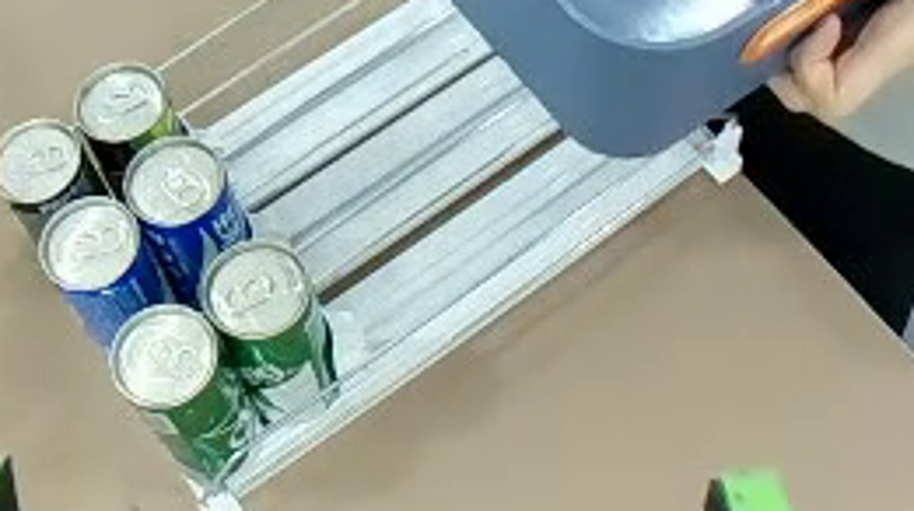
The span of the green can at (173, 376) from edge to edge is 0.05 m.
